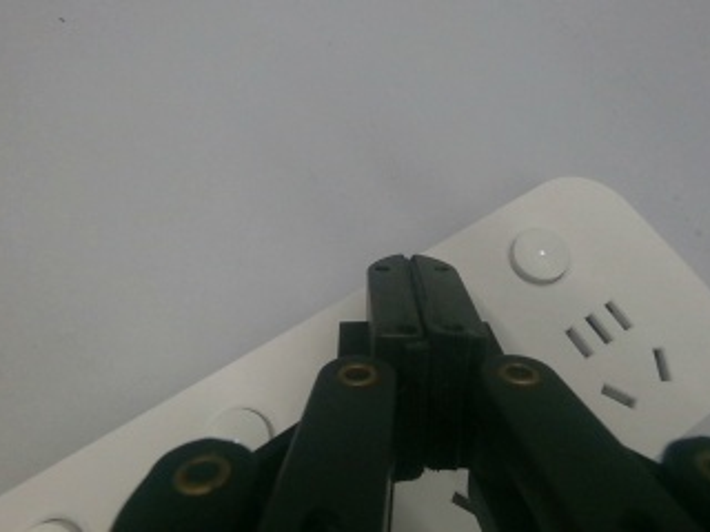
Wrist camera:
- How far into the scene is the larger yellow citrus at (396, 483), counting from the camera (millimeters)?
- Can't see any larger yellow citrus.
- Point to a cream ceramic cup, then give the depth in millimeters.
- Not in frame.
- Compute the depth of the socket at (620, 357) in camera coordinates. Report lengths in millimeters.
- 111 millimeters.
